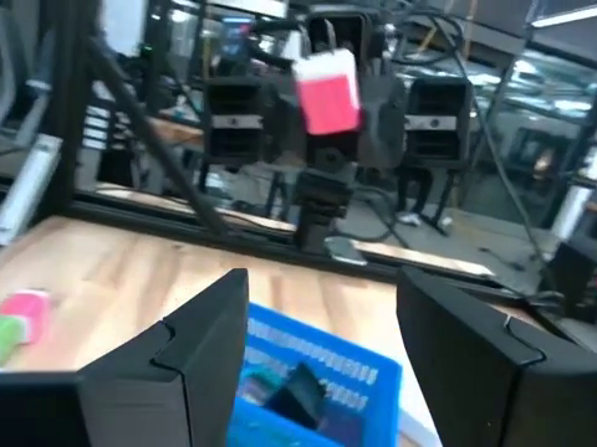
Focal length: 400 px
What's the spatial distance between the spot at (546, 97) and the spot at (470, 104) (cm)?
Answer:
about 506.6 cm
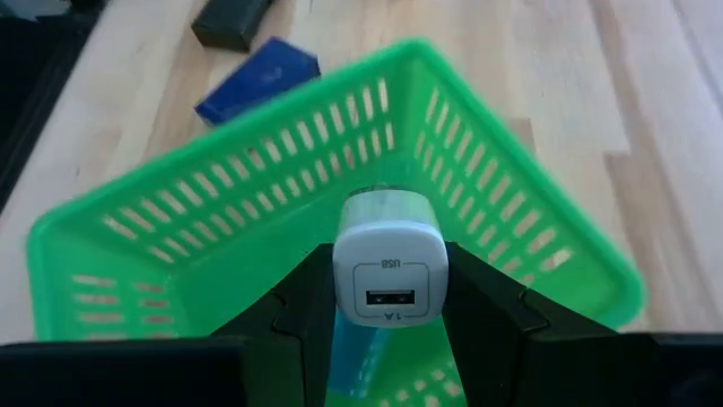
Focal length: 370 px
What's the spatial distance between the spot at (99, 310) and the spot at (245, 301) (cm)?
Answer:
about 5.4 cm
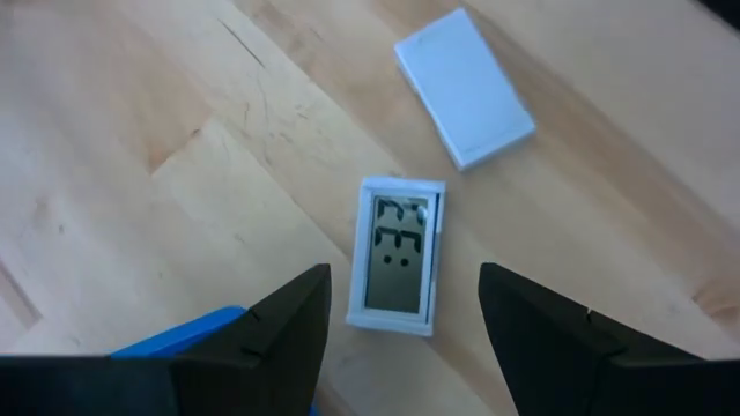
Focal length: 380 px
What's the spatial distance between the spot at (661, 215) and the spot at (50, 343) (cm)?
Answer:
about 28.6 cm
